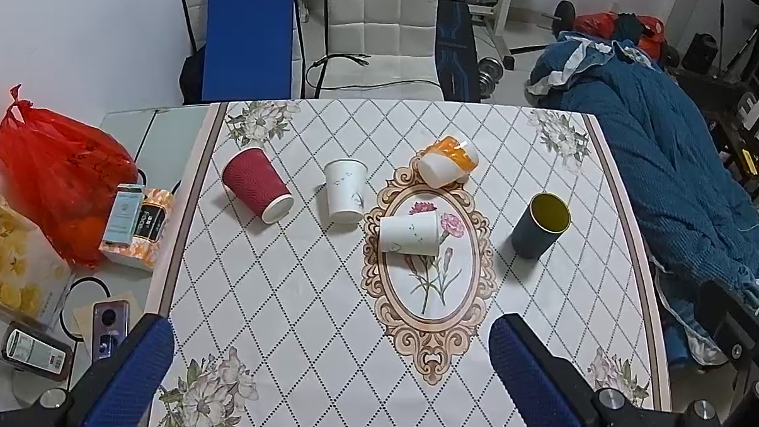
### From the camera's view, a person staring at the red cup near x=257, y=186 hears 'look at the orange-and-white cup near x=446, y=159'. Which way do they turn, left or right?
right

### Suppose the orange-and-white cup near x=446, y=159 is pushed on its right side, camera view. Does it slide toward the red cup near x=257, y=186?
yes

